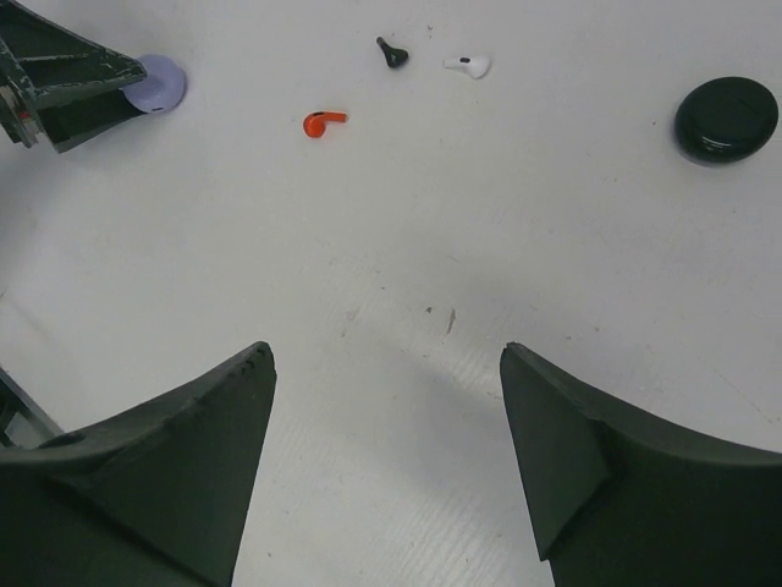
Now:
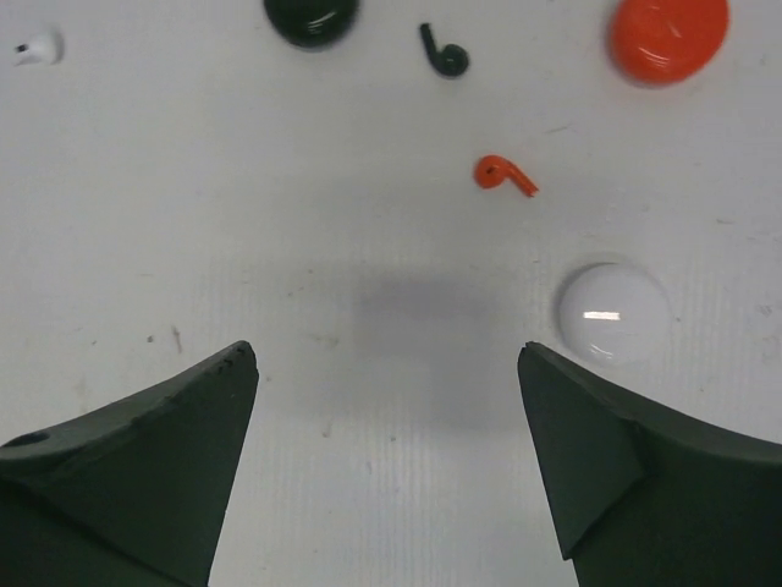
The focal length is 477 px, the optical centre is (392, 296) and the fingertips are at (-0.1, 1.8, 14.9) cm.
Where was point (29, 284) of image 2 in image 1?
[360, 220]
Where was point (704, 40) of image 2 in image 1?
out of view
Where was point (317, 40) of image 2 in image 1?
[708, 157]
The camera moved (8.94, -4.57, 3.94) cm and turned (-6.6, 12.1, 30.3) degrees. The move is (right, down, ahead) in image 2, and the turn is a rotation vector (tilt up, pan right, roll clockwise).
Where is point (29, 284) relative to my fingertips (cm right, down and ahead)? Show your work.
Match in image 1: (360, 220)
Lens distortion: small
Corrected for the turn = (360, 220) rotated by (6.6, -12.1, -30.3) degrees = (207, 216)
Disparity in x = 207 − 29 = 178 px
Pixels from centre = 207 − 392 = -185 px
Depth = (focal length × move right − pixels from centre × move ahead) ÷ disparity = (477 × 8.94 − (-185) × 3.94) ÷ 178 = (4264.38 − (-728.9)) ÷ 178 = 4993.28 ÷ 178 = 28.1 cm
Right of the camera ≈ -21.7 cm
Down from the camera ≈ -0.7 cm
Offset = (right, down, depth) − fingertips = (-21.7, -0.7, 28.1) − (-0.1, 1.8, 14.9) = (-21.6, -2.5, 13.2) cm
Between the fingers? no
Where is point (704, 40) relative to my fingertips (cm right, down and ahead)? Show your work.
Match in image 1: out of view, so can't triangulate
Depth by eye ≈ 20.7 cm
Right of the camera ≈ 13.7 cm
Down from the camera ≈ -11.2 cm
Offset = (right, down, depth) − fingertips = (13.7, -11.2, 20.7) − (-0.1, 1.8, 14.9) = (13.8, -13.0, 5.8) cm
Between the fingers? no
